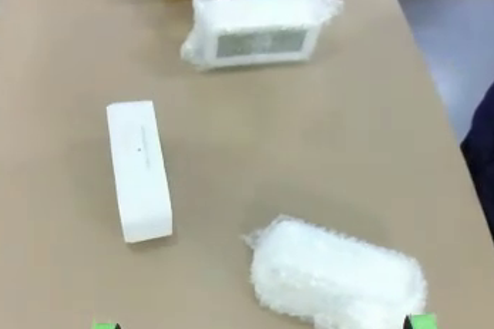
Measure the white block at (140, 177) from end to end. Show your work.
Physical span ~ 13.7 cm
Edges: (130, 102), (149, 238)
Apparent span = sqrt((149 - 130)**2 + (238 - 102)**2) = 137 px
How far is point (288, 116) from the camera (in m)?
0.608
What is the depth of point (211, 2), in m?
0.579
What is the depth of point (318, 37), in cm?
67.9
